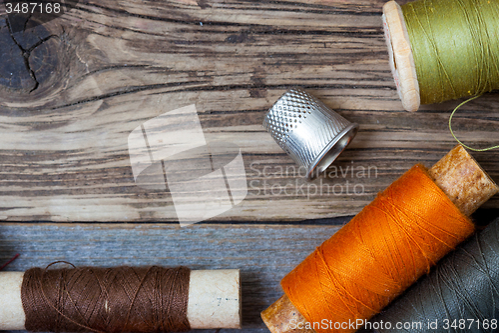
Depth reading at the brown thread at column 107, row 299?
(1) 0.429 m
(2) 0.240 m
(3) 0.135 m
3
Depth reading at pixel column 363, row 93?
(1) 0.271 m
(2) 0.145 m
2
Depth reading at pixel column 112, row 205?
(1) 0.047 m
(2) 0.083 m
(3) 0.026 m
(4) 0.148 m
4
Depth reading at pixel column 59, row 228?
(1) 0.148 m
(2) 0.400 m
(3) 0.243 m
1
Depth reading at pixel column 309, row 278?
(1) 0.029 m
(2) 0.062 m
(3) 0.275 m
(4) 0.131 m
4
